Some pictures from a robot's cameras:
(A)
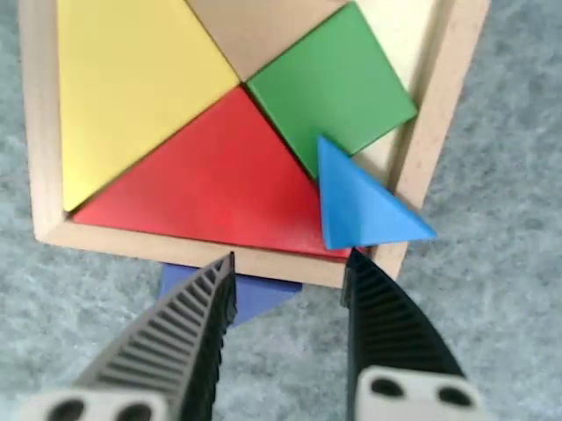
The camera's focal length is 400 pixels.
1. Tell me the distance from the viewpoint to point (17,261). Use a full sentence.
Looking through the camera, point (17,261) is about 133 mm away.
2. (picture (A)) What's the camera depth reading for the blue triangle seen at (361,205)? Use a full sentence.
Along the camera's viewing axis, the blue triangle seen at (361,205) is 112 mm out.
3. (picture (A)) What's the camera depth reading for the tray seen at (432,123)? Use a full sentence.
The photo places the tray seen at (432,123) at a depth of 107 mm.
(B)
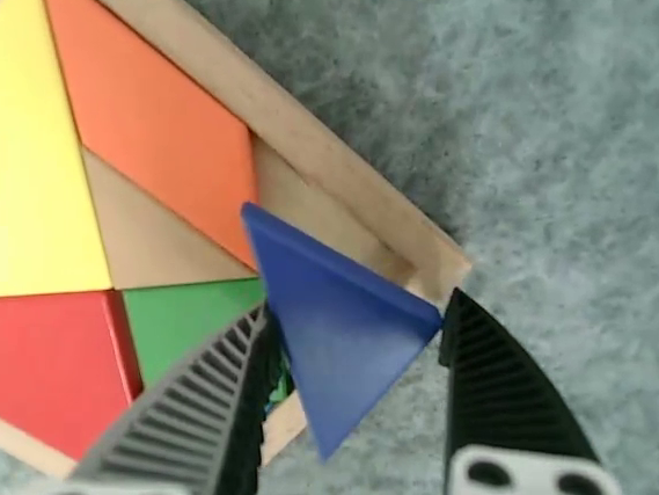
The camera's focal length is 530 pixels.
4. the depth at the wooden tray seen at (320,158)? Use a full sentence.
Looking through the camera, the wooden tray seen at (320,158) is about 106 mm away.
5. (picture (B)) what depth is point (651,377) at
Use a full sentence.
Point (651,377) has a depth from the camera of 139 mm.
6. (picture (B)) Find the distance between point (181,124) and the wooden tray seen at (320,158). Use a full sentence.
Taking depth into account, point (181,124) and the wooden tray seen at (320,158) are 28 mm apart.
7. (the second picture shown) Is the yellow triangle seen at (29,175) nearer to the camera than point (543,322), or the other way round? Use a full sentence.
Comparing how far point (543,322) and the yellow triangle seen at (29,175) are from the camera, the nearer is the yellow triangle seen at (29,175).
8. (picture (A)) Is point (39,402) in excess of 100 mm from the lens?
Nope.
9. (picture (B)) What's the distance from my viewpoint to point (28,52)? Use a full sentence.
From where the picture was taken, point (28,52) is about 95 mm away.
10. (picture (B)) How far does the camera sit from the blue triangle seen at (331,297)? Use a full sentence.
The blue triangle seen at (331,297) is at a depth of 109 mm.
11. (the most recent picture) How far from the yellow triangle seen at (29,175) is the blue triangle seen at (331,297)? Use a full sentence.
The straight-line distance between the blue triangle seen at (331,297) and the yellow triangle seen at (29,175) is 66 mm.
